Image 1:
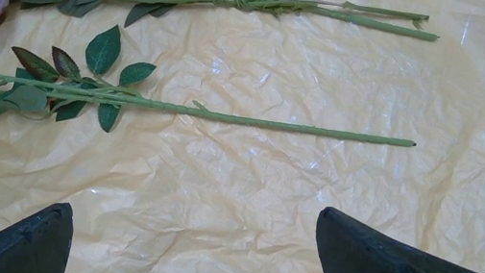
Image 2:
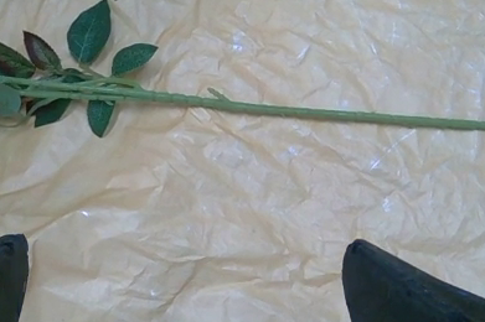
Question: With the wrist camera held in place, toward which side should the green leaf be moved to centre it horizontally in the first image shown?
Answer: Right.

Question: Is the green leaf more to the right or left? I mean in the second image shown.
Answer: Left.

